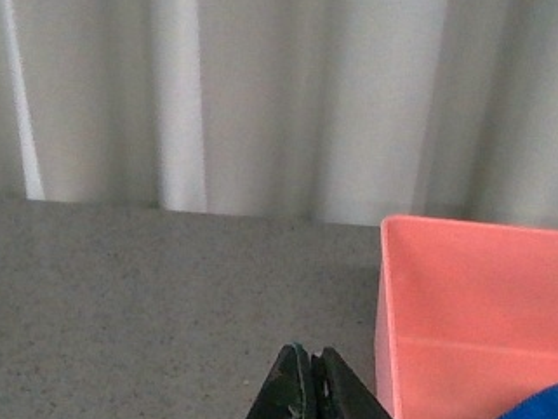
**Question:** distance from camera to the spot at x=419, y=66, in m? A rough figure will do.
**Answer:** 0.58 m.

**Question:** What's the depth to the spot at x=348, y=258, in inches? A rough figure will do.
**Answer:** It's about 25 in away.

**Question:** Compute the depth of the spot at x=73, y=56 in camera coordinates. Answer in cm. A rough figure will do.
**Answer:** Somewhere near 62 cm.

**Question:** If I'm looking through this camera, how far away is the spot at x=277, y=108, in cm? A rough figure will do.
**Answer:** Approximately 64 cm.

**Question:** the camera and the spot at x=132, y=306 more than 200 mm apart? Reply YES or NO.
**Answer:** YES

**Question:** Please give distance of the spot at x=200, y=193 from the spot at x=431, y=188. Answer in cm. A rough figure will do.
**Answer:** It's about 22 cm.

